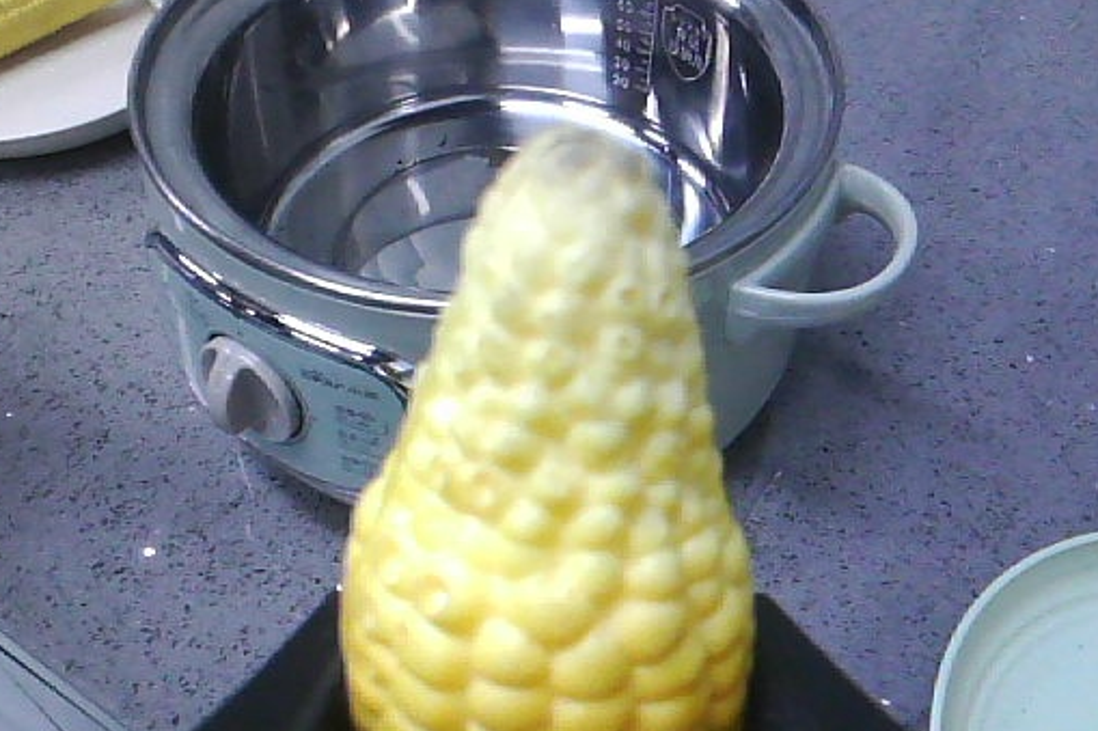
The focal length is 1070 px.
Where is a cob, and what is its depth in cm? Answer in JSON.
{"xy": [546, 568], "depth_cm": 8.7}
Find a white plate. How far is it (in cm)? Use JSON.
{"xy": [48, 98], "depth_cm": 54.4}
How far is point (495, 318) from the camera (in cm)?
8.7
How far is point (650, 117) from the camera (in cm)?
44.3
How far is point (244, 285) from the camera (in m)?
0.309
